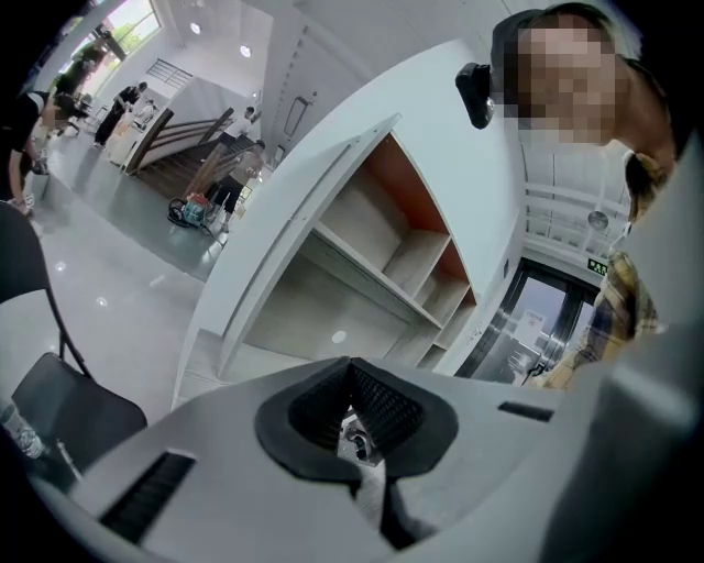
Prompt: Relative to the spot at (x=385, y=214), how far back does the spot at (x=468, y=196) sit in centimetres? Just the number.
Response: 16.1

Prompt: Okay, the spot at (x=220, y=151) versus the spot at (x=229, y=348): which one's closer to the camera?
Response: spot at (x=229, y=348)

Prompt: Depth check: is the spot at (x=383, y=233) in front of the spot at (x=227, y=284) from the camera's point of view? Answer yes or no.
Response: No.

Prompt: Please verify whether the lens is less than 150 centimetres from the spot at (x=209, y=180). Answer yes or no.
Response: No.

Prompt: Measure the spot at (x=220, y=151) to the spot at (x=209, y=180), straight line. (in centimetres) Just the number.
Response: 56.0

